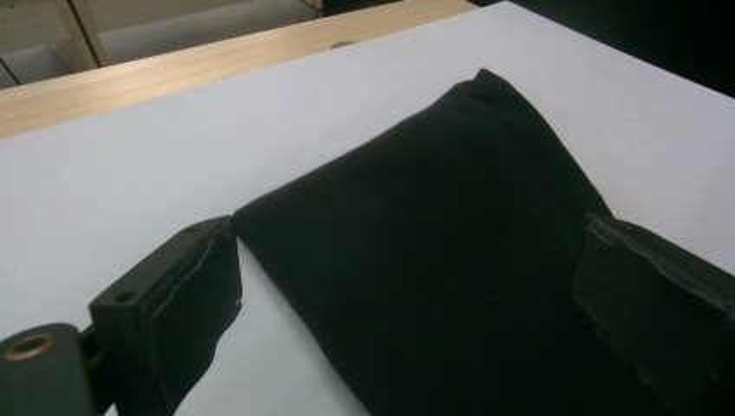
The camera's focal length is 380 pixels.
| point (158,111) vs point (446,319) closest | point (446,319) |
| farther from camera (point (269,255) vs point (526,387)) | point (269,255) |
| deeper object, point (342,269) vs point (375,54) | point (375,54) |
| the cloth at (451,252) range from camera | 7.3 inches |
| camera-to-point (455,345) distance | 6.3 inches |
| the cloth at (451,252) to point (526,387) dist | 2.6 inches |
